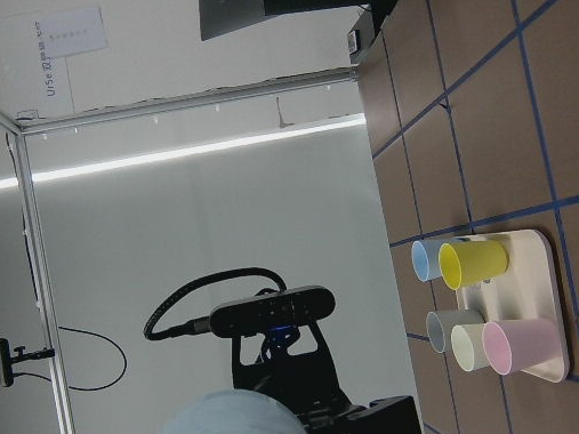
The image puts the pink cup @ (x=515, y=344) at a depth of 71.8 cm.
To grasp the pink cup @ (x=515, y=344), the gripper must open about 6.6 cm.
